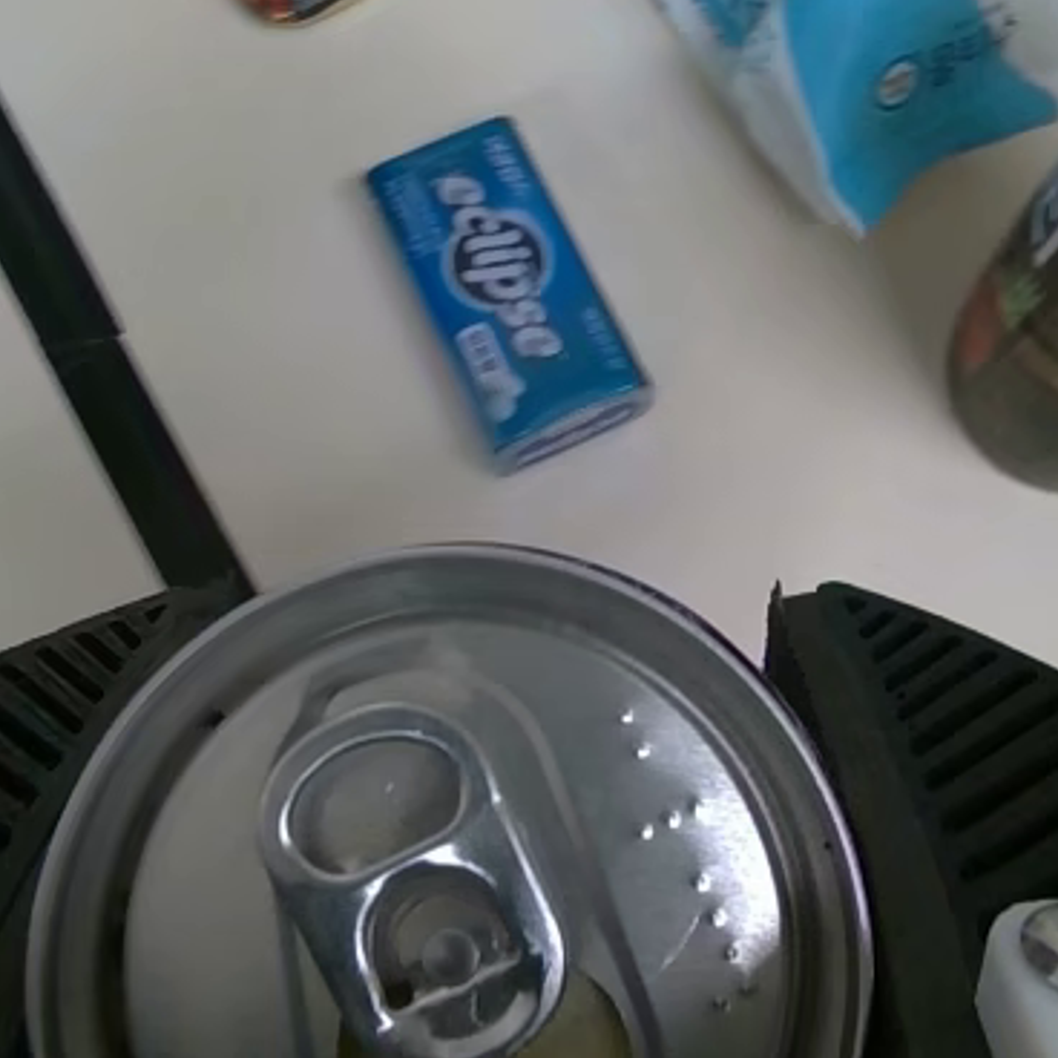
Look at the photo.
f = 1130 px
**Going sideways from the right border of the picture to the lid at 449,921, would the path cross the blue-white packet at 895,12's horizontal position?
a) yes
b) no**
a

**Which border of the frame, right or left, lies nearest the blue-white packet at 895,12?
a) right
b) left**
a

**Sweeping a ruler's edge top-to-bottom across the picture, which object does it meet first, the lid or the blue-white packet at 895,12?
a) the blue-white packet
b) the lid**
a

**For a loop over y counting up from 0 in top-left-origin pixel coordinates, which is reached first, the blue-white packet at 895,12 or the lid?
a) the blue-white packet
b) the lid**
a

